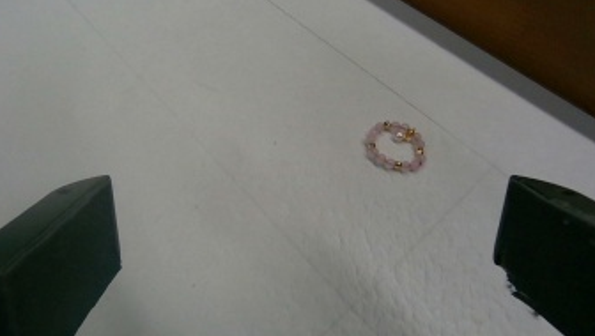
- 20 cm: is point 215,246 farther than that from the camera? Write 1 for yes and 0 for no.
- 0
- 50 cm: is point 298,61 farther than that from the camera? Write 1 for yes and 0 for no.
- 0
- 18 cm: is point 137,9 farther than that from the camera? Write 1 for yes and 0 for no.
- 1
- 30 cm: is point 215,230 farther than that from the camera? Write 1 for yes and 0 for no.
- 0
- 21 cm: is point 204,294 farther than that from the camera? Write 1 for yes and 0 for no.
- 0
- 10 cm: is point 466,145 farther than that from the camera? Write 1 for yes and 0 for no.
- 1
